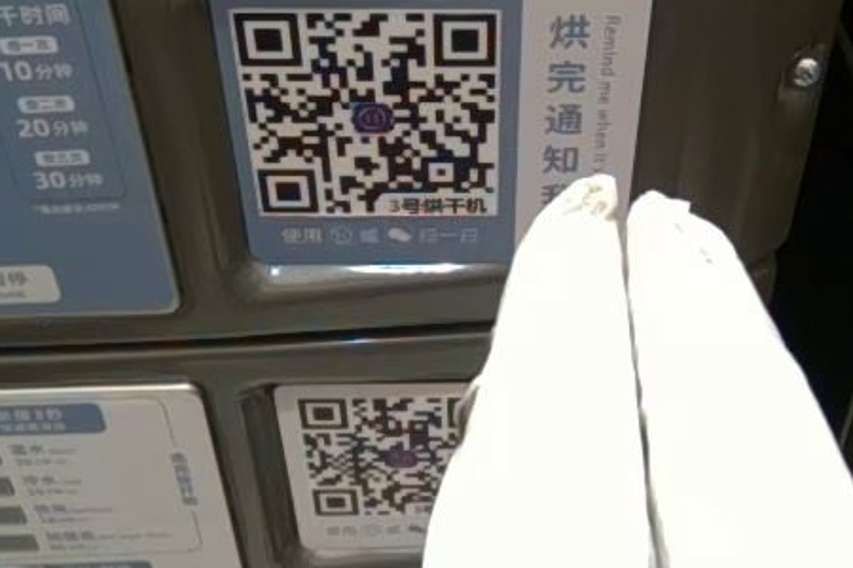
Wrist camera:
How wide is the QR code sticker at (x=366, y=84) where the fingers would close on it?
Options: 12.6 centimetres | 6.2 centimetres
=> 6.2 centimetres
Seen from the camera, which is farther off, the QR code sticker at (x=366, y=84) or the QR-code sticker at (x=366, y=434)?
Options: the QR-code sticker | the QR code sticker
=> the QR-code sticker
